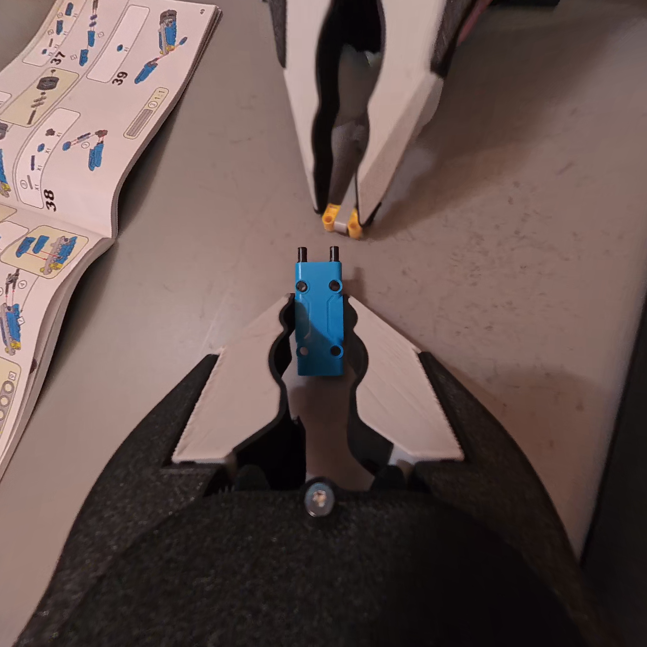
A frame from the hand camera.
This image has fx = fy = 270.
Tell me how much more distant the surface at x=177, y=47 is than the surface at x=644, y=616.
A. 130 mm
B. 54 mm
C. 84 mm
D. 203 mm
C.

What's the camera depth reading for the surface at x=505, y=244?
A. 552 mm
B. 237 mm
C. 362 mm
D. 156 mm
D.

Please estimate how far the surface at x=644, y=616 lies from the surface at x=367, y=208.
A. 95 mm
B. 206 mm
B.

Estimate the camera's range to the surface at x=367, y=208.
A. 86 mm
B. 140 mm
C. 53 mm
D. 228 mm
B.

which is deeper the surface at x=572, y=431 or the surface at x=490, y=27
A. the surface at x=490, y=27
B. the surface at x=572, y=431
A.

What's the distance from my viewpoint to the surface at x=203, y=4?
A. 95 mm
B. 194 mm
C. 395 mm
B.

In the actual world, the surface at x=490, y=27 is how far from the surface at x=572, y=431?
A. 144 mm
B. 255 mm
C. 46 mm
D. 81 mm
B.

